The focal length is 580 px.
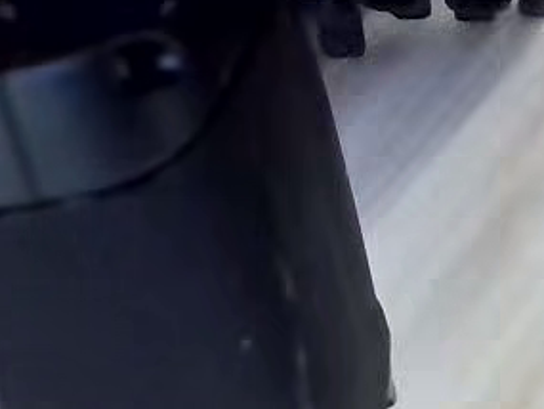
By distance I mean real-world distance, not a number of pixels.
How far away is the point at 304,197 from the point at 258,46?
15mm

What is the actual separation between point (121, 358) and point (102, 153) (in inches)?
0.64

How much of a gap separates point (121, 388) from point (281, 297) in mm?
14

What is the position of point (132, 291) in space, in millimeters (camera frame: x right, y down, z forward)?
(-10, 6, 46)

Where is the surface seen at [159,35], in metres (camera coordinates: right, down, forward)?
(-0.008, -0.013, 0.045)

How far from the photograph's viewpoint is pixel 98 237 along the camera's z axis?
1.79 inches

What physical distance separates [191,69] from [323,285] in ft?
0.084

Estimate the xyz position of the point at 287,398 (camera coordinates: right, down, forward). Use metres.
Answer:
(0.002, 0.017, 0.054)

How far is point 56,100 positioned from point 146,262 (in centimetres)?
1.3

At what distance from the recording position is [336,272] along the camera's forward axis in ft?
0.202

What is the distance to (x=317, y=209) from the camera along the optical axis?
0.193 feet

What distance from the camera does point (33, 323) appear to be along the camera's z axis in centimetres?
5.0

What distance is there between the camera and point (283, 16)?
0.059 m

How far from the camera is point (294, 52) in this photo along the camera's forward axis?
0.196 feet

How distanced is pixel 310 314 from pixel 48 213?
24 millimetres

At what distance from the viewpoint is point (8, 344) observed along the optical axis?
2.01 inches

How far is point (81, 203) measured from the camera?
0.148 ft

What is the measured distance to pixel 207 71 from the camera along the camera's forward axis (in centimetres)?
4.5
